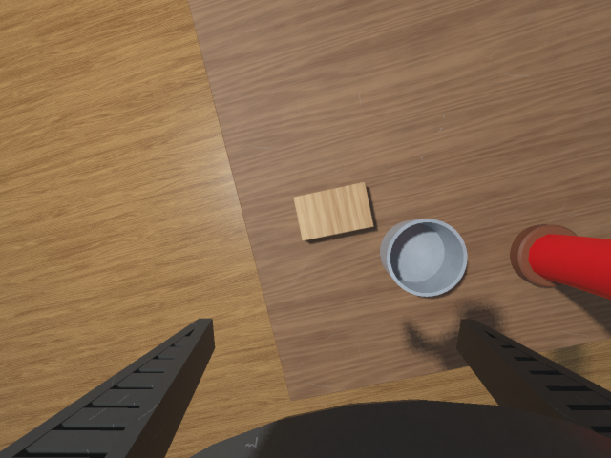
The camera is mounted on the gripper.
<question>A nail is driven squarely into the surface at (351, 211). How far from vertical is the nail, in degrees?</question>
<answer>0 deg</answer>
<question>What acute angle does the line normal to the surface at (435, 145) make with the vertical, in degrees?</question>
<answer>0 deg</answer>
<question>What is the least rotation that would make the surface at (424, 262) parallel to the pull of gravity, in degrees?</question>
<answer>90 deg</answer>
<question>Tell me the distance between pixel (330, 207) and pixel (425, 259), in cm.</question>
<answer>16.4 cm</answer>
